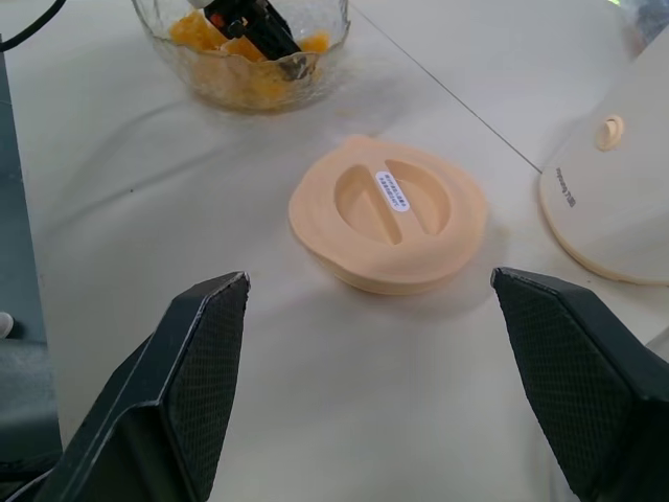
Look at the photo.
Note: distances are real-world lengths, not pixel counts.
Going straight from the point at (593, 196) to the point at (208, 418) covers 11.4 inches.
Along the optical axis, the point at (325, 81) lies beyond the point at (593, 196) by 3.9 inches.
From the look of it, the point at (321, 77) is 14.1 inches from the camera.
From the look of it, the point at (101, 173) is 12.0 inches from the camera.
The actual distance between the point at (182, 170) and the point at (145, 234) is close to 2.5 inches.
